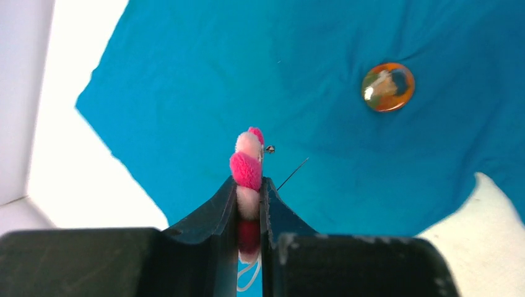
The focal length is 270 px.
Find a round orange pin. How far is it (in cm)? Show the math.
Position in the image: (389, 83)
Opposite edges: (388, 63), (388, 111)
Span in pixels = 111 - 63 = 48 px
Physical span ≈ 4.3 cm
Distance from the camera = focal length · physical span / span in pixels = 270 · 4.3 / 48 = 24.2 cm
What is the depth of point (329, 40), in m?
0.255
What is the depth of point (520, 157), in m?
0.216
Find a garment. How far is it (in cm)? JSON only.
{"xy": [215, 67], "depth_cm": 31.7}
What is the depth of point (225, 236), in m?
0.070
